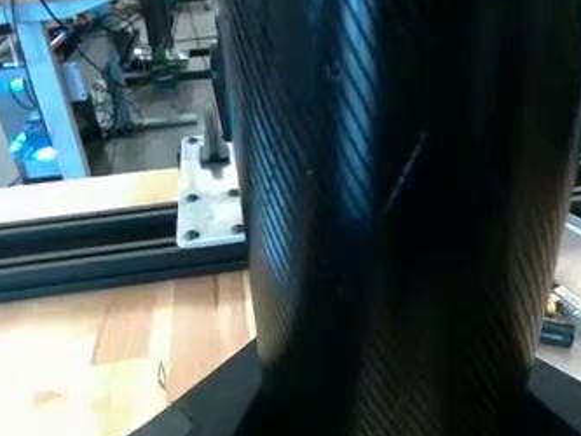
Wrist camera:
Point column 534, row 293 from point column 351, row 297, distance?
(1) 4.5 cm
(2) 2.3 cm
(2) 2.3 cm
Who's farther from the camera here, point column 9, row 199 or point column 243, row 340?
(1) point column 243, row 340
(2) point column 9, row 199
(2) point column 9, row 199
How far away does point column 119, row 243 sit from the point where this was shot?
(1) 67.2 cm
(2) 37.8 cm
(2) 37.8 cm
